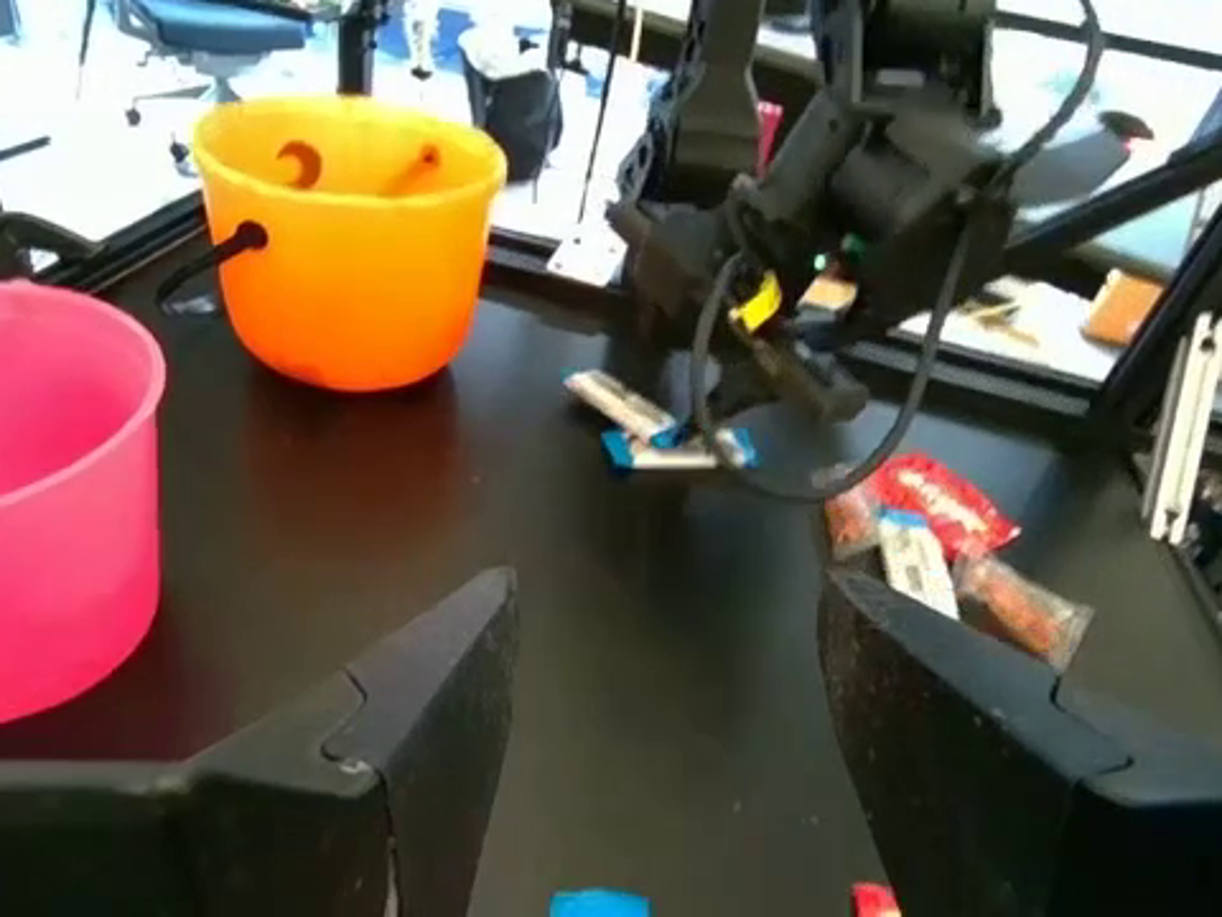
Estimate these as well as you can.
The orange bucket at (347, 329) measures 14.9 centimeters across.
Measured from the camera, the orange bucket at (347, 329) is 45.4 centimeters away.
